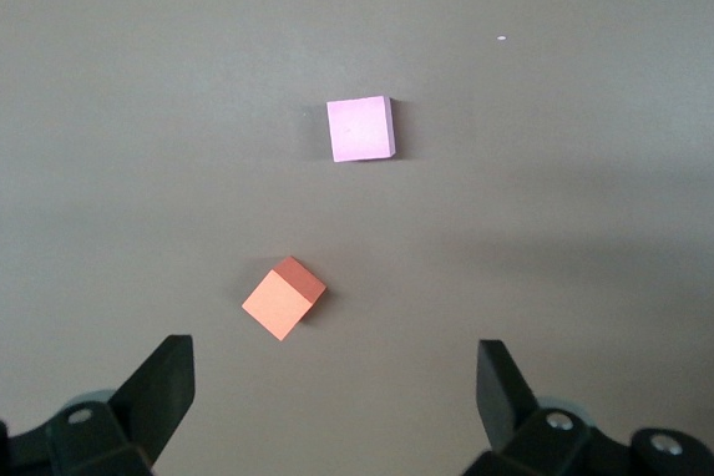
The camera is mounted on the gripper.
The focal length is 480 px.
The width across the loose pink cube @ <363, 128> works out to 2.6 inches.
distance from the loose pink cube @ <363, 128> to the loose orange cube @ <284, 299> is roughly 8.1 inches
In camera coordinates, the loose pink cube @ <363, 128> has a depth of 19.6 inches.
